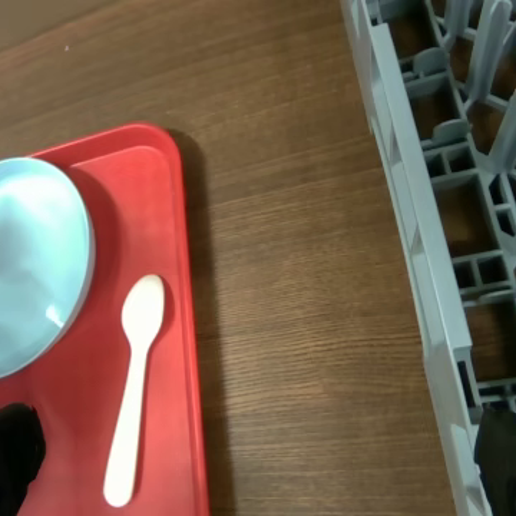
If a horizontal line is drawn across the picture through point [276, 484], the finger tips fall above it.
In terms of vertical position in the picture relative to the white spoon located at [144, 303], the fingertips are further down.
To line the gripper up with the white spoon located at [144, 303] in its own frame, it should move 3.2 in left and 3.9 in down.
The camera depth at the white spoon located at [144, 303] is 13.2 in.
